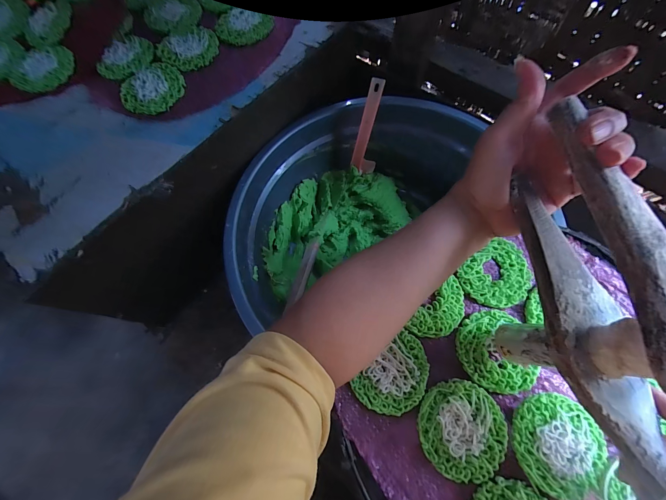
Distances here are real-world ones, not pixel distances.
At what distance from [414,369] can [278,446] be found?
17.4cm

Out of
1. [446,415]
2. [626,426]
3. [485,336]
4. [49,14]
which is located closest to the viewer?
[626,426]

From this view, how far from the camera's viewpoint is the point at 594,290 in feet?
0.69

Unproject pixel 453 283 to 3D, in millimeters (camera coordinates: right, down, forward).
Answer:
(132, 37, 312)

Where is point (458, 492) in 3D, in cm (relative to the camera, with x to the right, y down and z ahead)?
(11.0, 21.4, 25.1)

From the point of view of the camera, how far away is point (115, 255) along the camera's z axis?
0.33 m

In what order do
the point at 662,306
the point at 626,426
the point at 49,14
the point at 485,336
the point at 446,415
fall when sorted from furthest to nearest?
the point at 49,14
the point at 485,336
the point at 446,415
the point at 626,426
the point at 662,306

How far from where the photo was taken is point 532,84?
0.19m

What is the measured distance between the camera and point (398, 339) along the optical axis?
0.958 ft

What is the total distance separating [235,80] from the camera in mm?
366

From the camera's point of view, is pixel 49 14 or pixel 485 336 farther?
pixel 49 14

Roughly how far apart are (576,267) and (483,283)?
0.344 ft

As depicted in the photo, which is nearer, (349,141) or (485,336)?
(485,336)

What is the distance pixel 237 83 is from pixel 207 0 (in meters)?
0.17

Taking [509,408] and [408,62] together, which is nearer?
[509,408]

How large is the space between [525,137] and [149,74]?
42.5 cm

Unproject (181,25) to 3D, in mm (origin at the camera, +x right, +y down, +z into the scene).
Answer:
(-208, -308, 391)

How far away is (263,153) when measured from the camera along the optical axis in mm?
396

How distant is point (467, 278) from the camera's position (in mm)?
313

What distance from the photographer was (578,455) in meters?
0.25

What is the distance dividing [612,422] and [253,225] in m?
0.40

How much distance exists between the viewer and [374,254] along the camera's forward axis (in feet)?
0.72

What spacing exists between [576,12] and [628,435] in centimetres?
53.0
